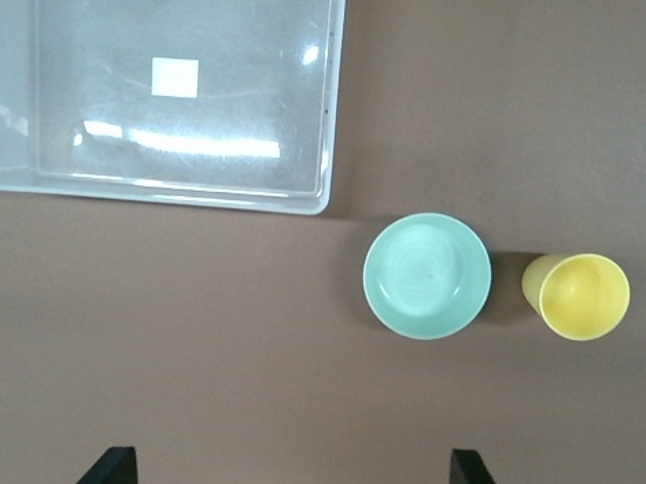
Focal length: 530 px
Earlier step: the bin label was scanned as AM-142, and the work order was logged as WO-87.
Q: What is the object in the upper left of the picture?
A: A clear plastic bin
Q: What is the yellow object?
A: It is a cup.
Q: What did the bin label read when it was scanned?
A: AM-142
Q: Determine whether the bowl located at column 427, row 274 is narrower than 10 centimetres.
A: No.
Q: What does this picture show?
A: A clear plastic bin, a mint-green dish and a yellow cup sit on a plain brownish surface, with two dark gripper tips at the bottom edge.
